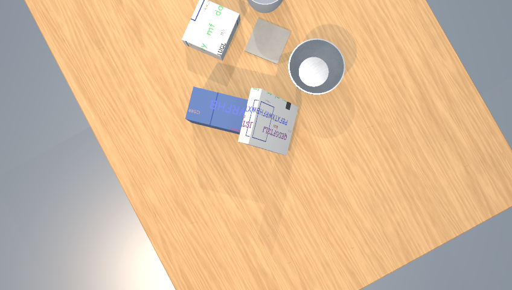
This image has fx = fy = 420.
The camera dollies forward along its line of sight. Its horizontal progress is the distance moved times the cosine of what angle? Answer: 87 degrees
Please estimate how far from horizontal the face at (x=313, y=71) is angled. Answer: 0 degrees
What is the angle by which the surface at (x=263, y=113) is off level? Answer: 54 degrees
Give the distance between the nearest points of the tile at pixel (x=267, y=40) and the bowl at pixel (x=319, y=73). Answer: 29 millimeters
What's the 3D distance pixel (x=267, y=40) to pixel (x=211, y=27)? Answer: 101 millimeters
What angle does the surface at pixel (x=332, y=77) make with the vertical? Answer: 33 degrees
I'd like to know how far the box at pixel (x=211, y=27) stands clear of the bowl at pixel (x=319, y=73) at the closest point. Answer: 109 millimeters
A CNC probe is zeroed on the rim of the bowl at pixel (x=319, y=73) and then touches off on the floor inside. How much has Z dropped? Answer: 40 millimeters
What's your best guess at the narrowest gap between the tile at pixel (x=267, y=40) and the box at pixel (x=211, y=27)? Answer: 28 millimeters
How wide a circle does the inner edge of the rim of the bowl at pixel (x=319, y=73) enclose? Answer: 90 millimeters
